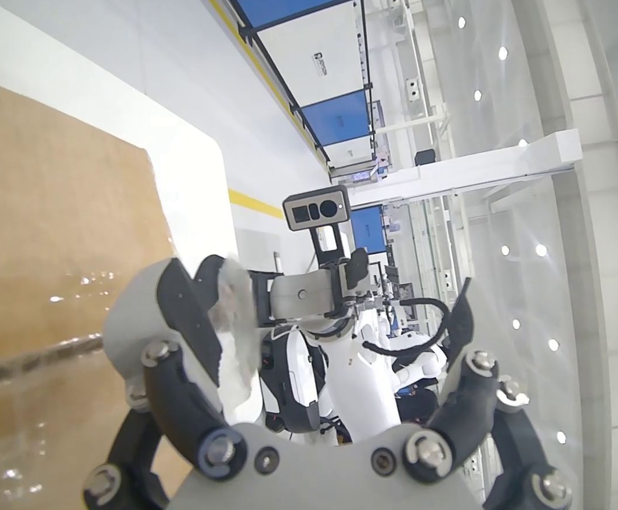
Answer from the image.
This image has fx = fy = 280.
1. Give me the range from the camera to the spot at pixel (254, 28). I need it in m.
About 2.576m
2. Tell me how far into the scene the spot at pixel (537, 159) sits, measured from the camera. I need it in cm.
About 483.9cm
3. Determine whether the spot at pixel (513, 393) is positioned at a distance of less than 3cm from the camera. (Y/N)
N
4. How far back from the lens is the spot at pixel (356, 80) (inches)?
About 137.1in
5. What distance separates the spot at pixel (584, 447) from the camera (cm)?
About 435.7cm
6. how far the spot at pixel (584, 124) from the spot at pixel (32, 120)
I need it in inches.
About 274.0in
